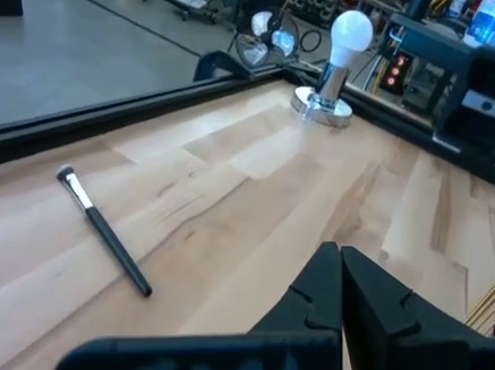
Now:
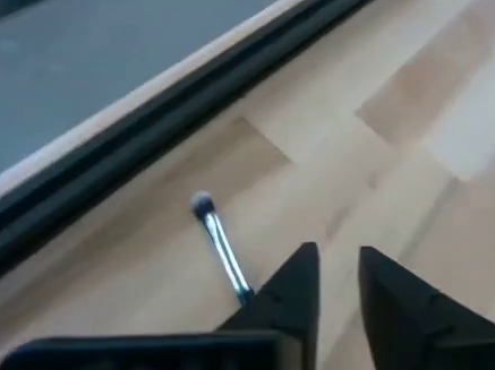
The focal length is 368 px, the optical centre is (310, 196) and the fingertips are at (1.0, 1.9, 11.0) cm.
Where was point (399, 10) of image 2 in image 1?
[213, 110]
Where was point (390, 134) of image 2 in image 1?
[205, 157]
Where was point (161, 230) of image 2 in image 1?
[29, 181]
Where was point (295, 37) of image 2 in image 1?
[140, 114]
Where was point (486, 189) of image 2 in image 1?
[271, 183]
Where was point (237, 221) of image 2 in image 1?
[90, 182]
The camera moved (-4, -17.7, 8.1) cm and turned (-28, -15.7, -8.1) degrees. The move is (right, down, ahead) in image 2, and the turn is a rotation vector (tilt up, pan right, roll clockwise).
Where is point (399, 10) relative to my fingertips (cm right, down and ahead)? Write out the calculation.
In image 1: (213, 110)
Lens distortion: small
Without the rotation = (213, 110) rotated by (28, 15.7, 8.1) degrees = (337, -128)
Disparity in y = -128 - 10 = -138 px
Pixels from centre = -128 - 196 = -324 px
Depth = (focal length * move down - pixels from centre * move ahead) / disparity = (368 * (-17.7) - (-324) * 8.1) / (-138) = (-6513.6 - (-2624.4)) / (-138) = -3889.2 / (-138) = 28.2 cm
Right of the camera: about 6.9 cm
Down from the camera: about -14.4 cm
Offset = (right, down, depth) - fingertips = (6.9, -14.4, 28.2) - (1.0, 1.9, 11.0) = (5.9, -16.3, 17.2) cm
Between the fingers? no
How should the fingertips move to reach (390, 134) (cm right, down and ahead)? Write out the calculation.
In image 1: (205, 157)
Lens distortion: small
Without the rotation = (205, 157) rotated by (28, 15.7, 8.1) degrees = (322, -57)
Disparity in y = -57 - 134 = -191 px
Pixels from centre = -57 - 196 = -253 px
Depth = (focal length * move down - pixels from centre * move ahead) / disparity = (368 * (-17.7) - (-253) * 8.1) / (-191) = (-6513.6 - (-2049.3)) / (-191) = -4464.3 / (-191) = 23.4 cm
Right of the camera = (x - centre x) * depth / focal length = (390 - 310) * 23.4 / 368 = 5.1 cm
Down from the camera = (y - centre y) * depth / focal length = (134 - 196) * 23.4 / 368 = -3.9 cm
Offset = (right, down, depth) - fingertips = (5.1, -3.9, 23.4) - (1.0, 1.9, 11.0) = (4.1, -5.8, 12.4) cm
Between the fingers? no
